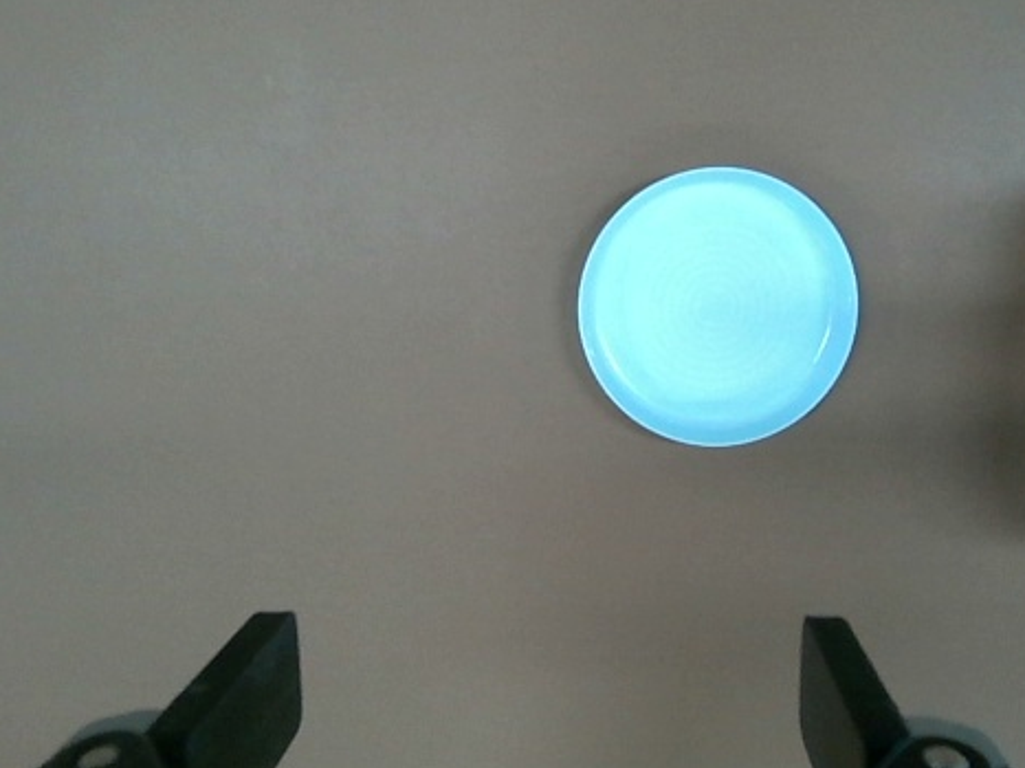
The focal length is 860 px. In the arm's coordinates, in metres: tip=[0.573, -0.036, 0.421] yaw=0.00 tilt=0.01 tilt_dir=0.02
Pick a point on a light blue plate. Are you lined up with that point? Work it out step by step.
Light blue plate: at (720, 298)
Spot straight below the gripper: (584, 377)
Offset right in the picture ≈ 0.093 m
Offset up in the picture ≈ 0.053 m
Picture right, in the arm's axes = (cos(yaw), sin(yaw)) = (cos(0.00), sin(0.00)) = (1.000, 0.000)
Picture up, in the arm's axes = (-sin(yaw), cos(yaw)) = (0.000, 1.000)
Move = offset right · picture right + offset up · picture up = 0.093 · (1.000, 0.000) + 0.053 · (0.000, 1.000) = (0.093, 0.053) m
New position = tip + move = (0.573, -0.036) + (0.093, 0.053) = (0.666, 0.017) m
Distance to move = √(0.093² + 0.053²) = 0.107 m
Lined up (within 0.02 m)? 0.107 ≥ 0.02, so no
